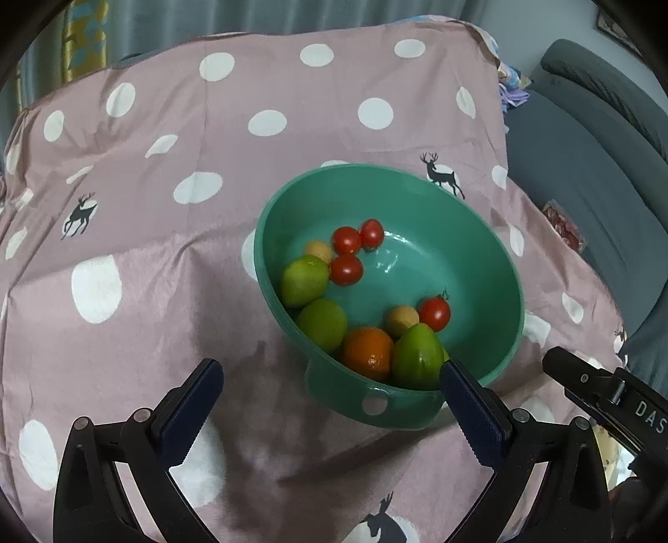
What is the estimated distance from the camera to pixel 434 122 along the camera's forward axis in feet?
1.273

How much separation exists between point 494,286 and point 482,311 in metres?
0.025

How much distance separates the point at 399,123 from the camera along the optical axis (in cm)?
40.3

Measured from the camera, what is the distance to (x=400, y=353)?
145mm

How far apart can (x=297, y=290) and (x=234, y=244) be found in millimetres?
81

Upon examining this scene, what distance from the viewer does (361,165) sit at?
219 millimetres

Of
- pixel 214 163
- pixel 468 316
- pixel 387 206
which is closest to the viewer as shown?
pixel 468 316

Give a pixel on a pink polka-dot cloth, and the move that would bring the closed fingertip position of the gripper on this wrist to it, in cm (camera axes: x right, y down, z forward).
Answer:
[175, 259], offset (-13.0, -5.6, 5.6)

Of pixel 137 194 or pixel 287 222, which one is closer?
pixel 287 222

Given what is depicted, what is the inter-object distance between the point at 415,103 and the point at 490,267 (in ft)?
1.240

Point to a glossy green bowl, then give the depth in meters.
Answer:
(480, 267), 0.213 meters

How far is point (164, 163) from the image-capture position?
1.004 feet

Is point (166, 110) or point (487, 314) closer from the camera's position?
point (487, 314)

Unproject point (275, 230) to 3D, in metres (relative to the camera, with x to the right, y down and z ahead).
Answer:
(-0.040, -0.039, 0.177)

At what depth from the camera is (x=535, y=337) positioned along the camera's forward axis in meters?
0.243

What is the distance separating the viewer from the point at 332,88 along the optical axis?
385 mm

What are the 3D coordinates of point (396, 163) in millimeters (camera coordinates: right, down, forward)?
(112, -209, 400)

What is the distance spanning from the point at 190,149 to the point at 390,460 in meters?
0.464

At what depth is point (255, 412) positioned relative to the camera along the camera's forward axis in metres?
0.152
